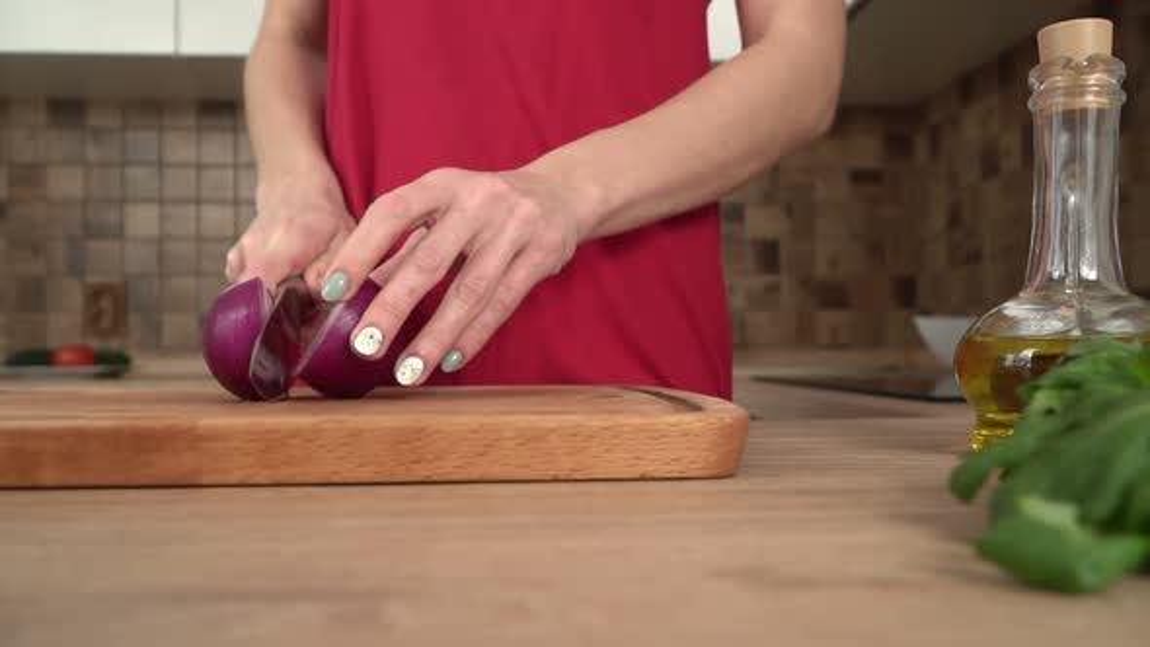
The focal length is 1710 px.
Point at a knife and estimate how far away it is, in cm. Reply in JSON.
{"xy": [283, 338], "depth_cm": 86.4}
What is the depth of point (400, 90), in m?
1.11
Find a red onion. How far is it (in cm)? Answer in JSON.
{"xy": [285, 345], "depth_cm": 86.7}
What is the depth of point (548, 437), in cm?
70.9
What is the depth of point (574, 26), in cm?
110.2
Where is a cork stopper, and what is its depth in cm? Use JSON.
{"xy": [1076, 39], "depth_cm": 72.1}
